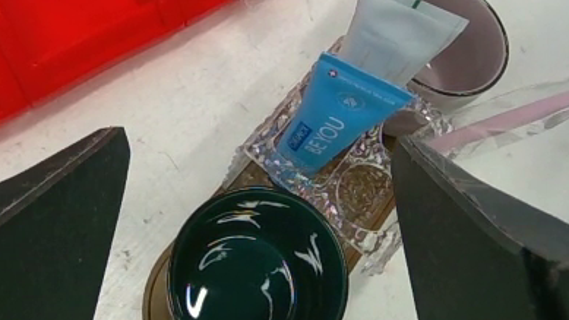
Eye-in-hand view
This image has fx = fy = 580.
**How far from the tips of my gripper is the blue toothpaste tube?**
about 5.1 inches

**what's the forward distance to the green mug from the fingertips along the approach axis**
about 1.9 inches

